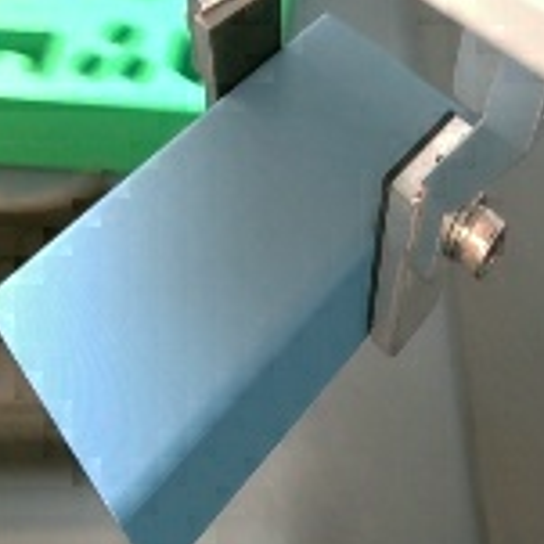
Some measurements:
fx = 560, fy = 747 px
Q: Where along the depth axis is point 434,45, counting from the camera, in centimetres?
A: I'd say 45.9 cm.
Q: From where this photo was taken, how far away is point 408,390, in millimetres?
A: It's 329 mm away.
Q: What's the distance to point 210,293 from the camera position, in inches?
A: Roughly 4.3 in.
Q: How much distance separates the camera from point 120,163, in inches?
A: It's about 16.5 in away.
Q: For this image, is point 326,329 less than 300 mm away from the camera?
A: yep
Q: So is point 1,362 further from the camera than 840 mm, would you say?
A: nope
